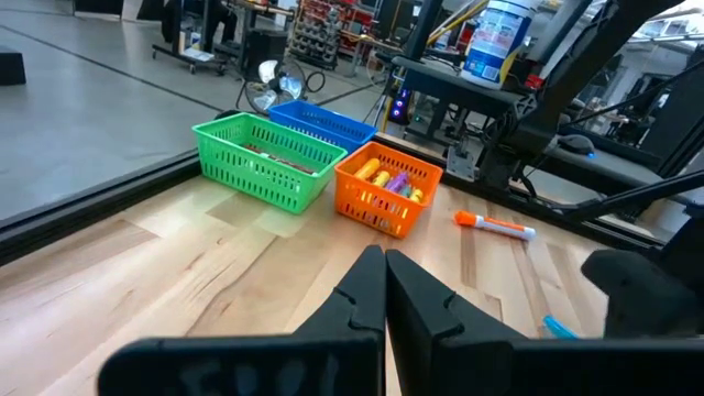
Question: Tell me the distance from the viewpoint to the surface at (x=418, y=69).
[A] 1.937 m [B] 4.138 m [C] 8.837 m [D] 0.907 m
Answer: [D]

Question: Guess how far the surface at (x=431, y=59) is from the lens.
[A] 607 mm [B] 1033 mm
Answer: [B]

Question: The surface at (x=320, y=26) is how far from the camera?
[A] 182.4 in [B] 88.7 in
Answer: [A]

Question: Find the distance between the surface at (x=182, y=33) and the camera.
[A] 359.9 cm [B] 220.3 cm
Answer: [A]

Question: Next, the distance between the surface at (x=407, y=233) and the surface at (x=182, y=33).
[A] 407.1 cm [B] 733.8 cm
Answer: [A]

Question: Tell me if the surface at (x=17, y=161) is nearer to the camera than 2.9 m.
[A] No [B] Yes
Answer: [B]

